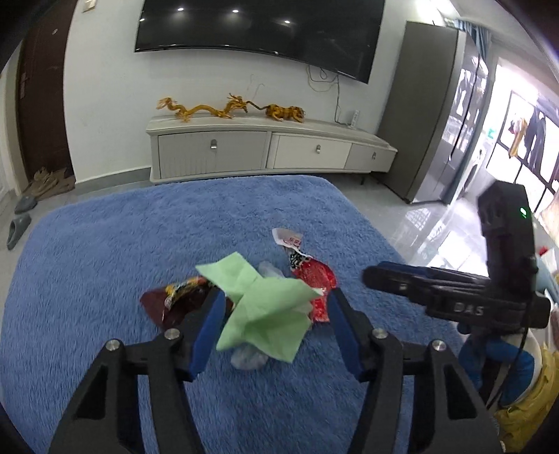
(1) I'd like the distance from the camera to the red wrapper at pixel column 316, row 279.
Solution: approx. 8 inches
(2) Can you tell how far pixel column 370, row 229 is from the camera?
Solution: approx. 13 inches
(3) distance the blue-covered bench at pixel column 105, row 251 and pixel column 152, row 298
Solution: approx. 5 inches
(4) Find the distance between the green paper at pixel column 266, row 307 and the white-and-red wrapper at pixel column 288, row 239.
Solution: approx. 4 inches
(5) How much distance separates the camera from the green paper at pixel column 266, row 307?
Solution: approx. 5 inches
